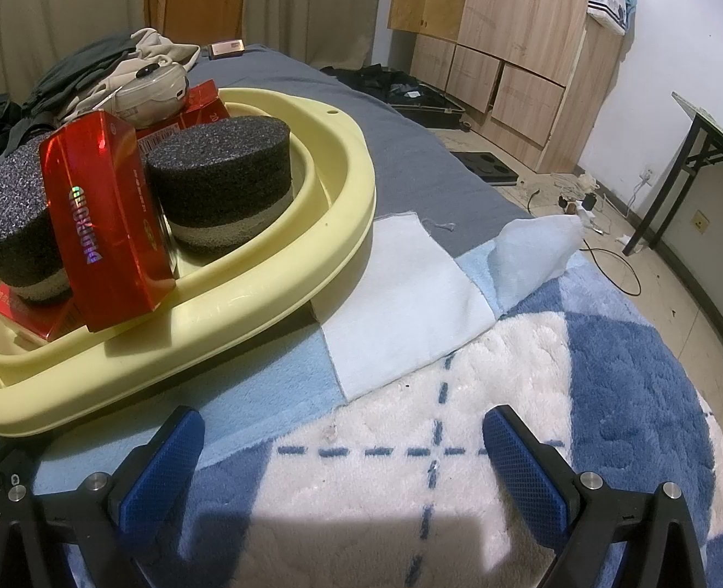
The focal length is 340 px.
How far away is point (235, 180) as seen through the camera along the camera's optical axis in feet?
0.38

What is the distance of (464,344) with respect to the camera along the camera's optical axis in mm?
124

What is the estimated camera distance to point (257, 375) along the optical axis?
11.1cm

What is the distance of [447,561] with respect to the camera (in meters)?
0.07

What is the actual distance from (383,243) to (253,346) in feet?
0.25

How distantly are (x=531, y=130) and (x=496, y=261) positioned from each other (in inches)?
60.34

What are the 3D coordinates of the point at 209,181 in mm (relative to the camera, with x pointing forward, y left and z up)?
(112, 56, 43)

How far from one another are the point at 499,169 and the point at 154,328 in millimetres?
1368

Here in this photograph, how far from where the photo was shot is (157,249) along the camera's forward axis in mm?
88

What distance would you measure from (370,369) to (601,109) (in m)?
1.90

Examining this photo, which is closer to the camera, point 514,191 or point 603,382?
point 603,382

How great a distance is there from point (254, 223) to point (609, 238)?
1449mm

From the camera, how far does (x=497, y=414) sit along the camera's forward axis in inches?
3.77

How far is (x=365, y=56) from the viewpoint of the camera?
168.0 cm

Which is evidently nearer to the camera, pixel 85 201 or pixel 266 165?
pixel 85 201

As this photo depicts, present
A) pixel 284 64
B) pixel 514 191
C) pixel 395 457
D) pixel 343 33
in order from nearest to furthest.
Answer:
pixel 395 457 → pixel 284 64 → pixel 514 191 → pixel 343 33

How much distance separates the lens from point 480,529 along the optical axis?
0.08m

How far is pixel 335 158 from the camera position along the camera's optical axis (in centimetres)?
15.4

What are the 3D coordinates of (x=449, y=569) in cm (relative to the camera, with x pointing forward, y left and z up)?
(7.2, -2.7, -8.0)

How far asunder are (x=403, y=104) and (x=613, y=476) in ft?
5.16

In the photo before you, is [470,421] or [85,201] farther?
[470,421]

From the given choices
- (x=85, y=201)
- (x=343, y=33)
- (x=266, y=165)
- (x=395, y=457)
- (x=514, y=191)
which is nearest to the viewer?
(x=85, y=201)

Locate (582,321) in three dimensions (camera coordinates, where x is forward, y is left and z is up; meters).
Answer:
(0.126, -0.098, -0.011)
